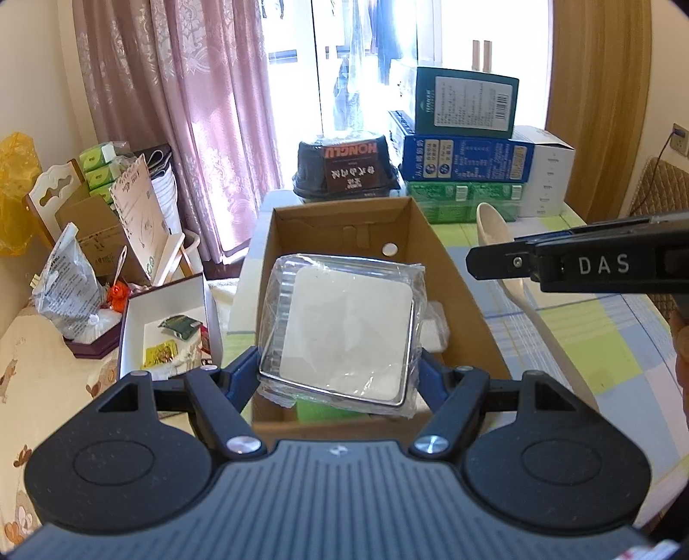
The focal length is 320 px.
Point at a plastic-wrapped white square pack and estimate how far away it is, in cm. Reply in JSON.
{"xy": [340, 322], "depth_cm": 13.2}
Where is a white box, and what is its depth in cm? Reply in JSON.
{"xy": [553, 156], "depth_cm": 54.4}
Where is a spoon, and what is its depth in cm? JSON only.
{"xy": [491, 226], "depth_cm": 18.0}
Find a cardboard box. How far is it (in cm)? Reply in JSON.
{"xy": [426, 156], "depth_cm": 54.6}
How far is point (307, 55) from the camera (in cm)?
136.1
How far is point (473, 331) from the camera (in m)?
0.30
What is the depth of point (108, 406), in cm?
6.7
